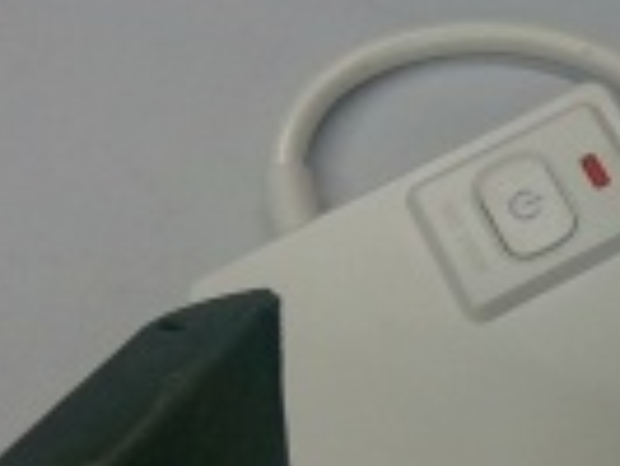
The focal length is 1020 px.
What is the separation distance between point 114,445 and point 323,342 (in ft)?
0.337

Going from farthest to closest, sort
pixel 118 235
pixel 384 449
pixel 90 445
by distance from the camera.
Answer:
pixel 118 235, pixel 384 449, pixel 90 445

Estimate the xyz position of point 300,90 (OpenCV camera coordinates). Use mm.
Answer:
(-1, -29, 220)

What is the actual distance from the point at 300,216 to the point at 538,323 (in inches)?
2.27

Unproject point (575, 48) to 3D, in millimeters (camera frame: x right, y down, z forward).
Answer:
(55, -38, 205)

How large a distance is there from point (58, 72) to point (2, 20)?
2.2cm

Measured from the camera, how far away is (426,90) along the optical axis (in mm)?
219

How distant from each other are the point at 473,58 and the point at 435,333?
0.073 meters

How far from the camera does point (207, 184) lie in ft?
0.745

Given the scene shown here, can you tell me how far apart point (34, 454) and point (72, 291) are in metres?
0.152

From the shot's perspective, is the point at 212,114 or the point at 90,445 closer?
the point at 90,445

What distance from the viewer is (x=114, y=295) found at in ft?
0.732

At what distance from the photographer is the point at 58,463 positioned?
75mm

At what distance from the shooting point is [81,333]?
22.2 centimetres

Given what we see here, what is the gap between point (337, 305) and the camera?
0.180 meters

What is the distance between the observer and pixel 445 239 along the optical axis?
17.6cm

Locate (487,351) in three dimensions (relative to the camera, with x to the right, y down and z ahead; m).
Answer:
(0.029, 0.020, 0.168)

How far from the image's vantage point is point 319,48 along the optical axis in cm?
23.2

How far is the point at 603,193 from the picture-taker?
0.558 ft

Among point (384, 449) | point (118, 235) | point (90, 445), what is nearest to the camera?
point (90, 445)
